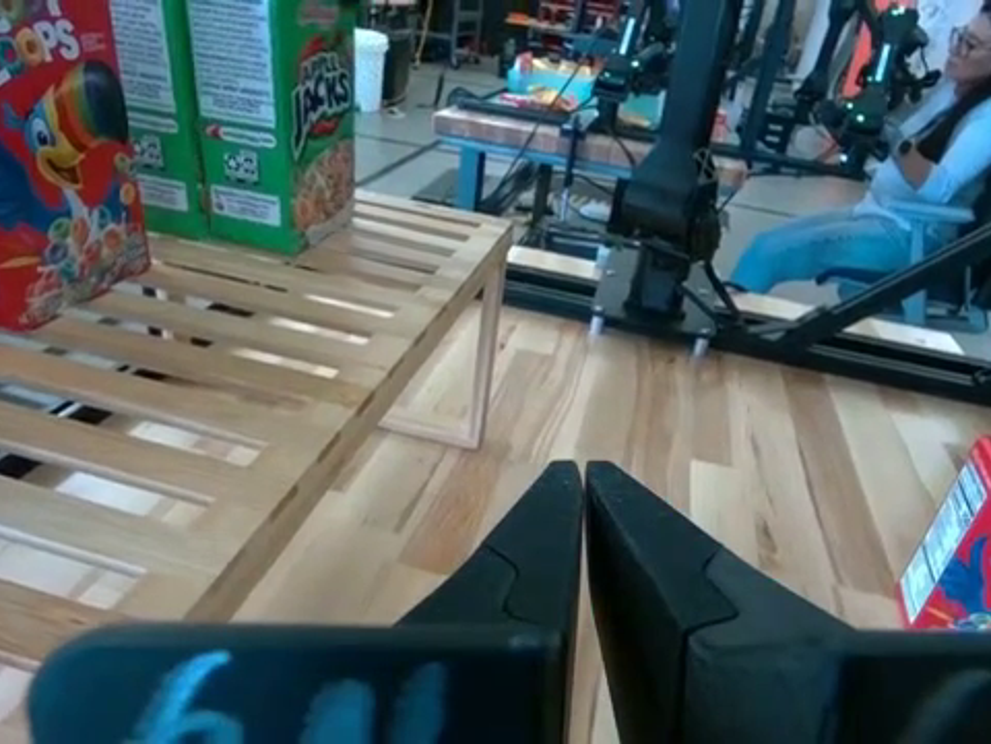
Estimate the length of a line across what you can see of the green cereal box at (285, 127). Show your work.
Real size: about 7.4 cm
Edges: (201, 127), (352, 127)
Apparent size = 352 - 201 = 151 px
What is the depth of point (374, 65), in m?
5.077
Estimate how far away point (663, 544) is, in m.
0.075
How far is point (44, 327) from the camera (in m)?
0.240
